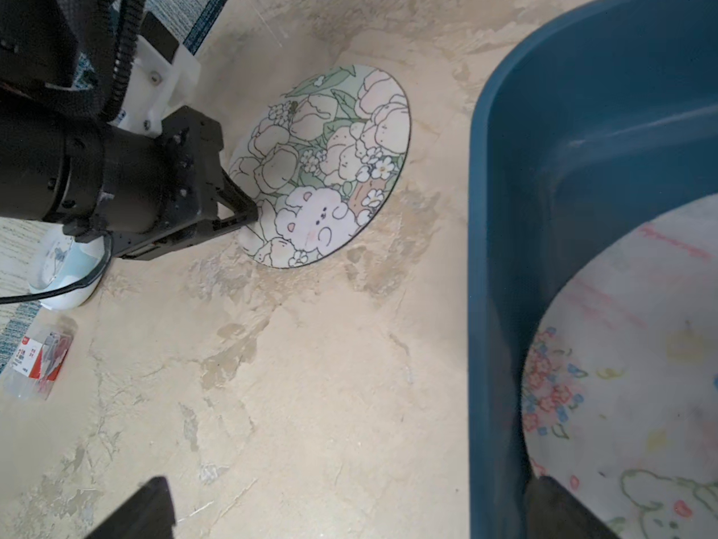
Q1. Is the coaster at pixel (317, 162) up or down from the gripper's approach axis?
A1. up

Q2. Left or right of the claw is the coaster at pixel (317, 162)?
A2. left

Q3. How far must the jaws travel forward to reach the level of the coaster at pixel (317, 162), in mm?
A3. 269mm

